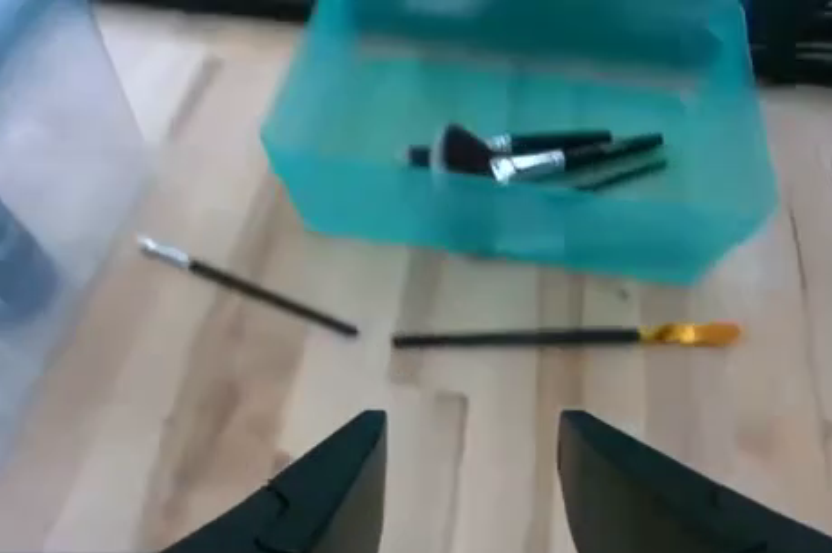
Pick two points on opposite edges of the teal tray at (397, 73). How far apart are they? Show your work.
Actual span ≈ 25.5 cm
Edges: (263, 131), (765, 145)
Span in pixels = √((765 - 263)² + (145 - 131)²) = 502 px
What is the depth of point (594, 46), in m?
0.409
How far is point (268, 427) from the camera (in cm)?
28.5
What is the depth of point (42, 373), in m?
0.295
